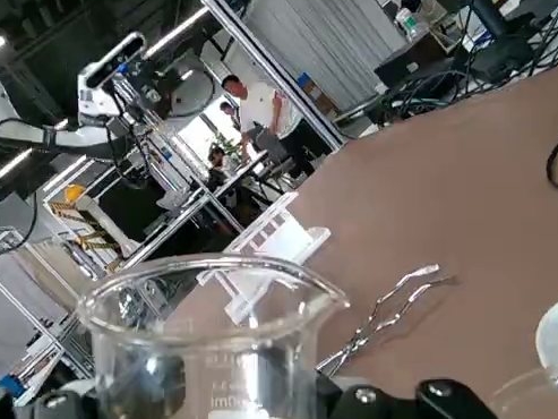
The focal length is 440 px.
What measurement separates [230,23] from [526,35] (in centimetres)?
75.1

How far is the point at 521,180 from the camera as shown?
1.557 ft

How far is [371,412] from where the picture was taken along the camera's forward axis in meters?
0.109

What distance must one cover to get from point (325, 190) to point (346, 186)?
104mm

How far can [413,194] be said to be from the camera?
651mm

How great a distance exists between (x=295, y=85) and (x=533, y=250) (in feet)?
3.317

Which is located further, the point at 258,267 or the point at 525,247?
the point at 525,247

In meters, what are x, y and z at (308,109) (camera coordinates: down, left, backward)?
(-0.300, -0.086, -1.303)

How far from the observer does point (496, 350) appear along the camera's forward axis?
317 millimetres

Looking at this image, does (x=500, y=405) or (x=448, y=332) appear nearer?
(x=500, y=405)

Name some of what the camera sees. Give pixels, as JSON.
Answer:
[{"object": "small clear glass beaker", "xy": [212, 352]}]

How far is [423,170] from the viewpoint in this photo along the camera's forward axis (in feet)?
2.285

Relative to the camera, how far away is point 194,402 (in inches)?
4.38

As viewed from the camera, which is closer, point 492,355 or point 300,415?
point 300,415

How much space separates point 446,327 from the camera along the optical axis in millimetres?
373

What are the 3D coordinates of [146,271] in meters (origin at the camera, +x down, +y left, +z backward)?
(0.023, 0.051, -0.166)

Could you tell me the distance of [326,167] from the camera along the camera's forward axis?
124.8 centimetres

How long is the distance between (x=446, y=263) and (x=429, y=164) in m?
0.287
